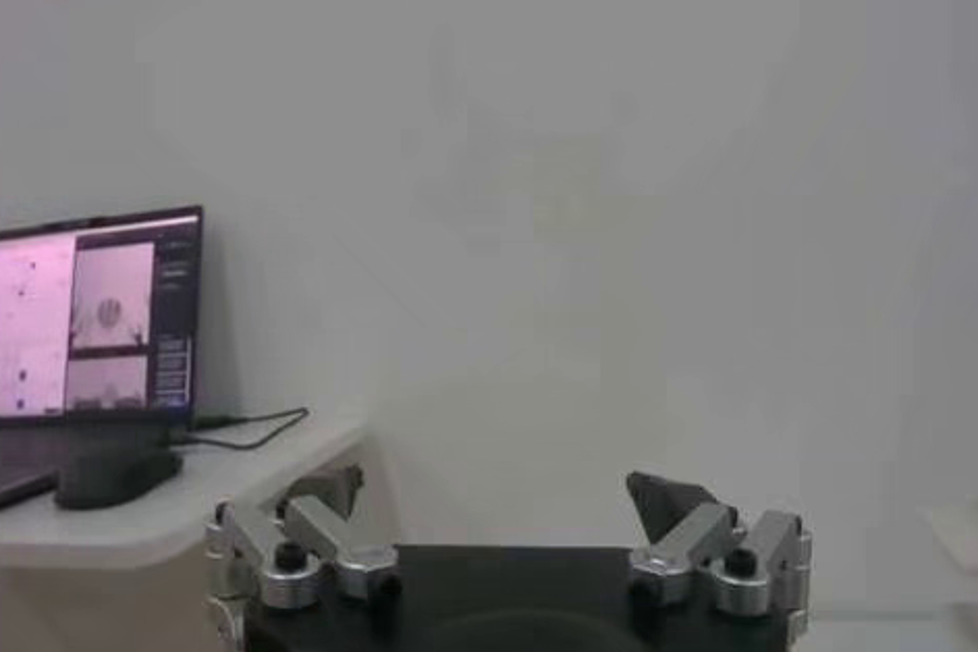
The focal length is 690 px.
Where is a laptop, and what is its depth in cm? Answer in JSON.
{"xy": [67, 381], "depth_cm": 78.8}
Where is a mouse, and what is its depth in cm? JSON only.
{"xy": [104, 476], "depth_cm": 50.4}
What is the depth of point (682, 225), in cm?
65.6
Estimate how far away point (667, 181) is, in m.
0.658
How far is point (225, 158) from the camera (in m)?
0.790
